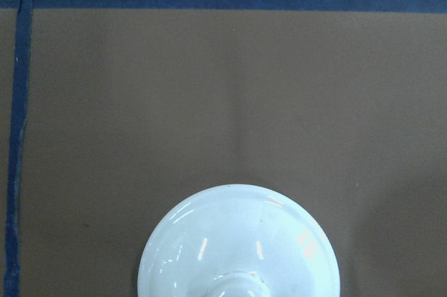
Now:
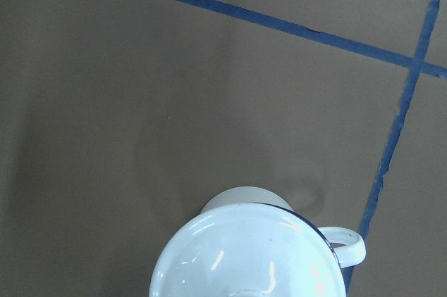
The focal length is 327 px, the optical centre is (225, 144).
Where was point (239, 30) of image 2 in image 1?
[427, 28]
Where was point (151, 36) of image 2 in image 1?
[299, 71]
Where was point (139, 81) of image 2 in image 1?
[299, 142]
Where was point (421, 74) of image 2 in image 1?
out of view
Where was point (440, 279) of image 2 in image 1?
out of view
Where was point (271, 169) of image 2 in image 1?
out of view
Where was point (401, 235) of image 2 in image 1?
out of view
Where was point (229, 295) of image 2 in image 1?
moved
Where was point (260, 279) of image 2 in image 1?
moved
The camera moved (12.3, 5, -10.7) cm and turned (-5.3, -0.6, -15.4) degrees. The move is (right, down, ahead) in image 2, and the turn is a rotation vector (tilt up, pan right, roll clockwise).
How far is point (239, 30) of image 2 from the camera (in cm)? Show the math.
Same point in image 1: (427, 28)
Lens distortion: small
Corrected for the turn = (427, 28) rotated by (5.3, 0.6, 15.4) degrees = (467, 54)
Parallax in x = 467 − 239 = 228 px
Pixels from centre = 467 − 225 = 242 px
Depth = (focal length × move right − pixels from centre × move ahead) / parallax = (327 × 12.3 − 242 × (-10.7)) / 228 = (4022.1 − (-2589.4)) / 228 = 6611.5 / 228 = 29.0 cm
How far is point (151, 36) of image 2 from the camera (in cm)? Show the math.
Same point in image 1: (299, 71)
Lens distortion: small
Corrected for the turn = (299, 71) rotated by (5.3, 0.6, 15.4) degrees = (326, 62)
Parallax in x = 326 − 151 = 175 px
Pixels from centre = 326 − 225 = 101 px
Depth = (focal length × move right − pixels from centre × move ahead) / parallax = (327 × 12.3 − 101 × (-10.7)) / 175 = (4022.1 − (-1080.7)) / 175 = 5102.8 / 175 = 29.2 cm
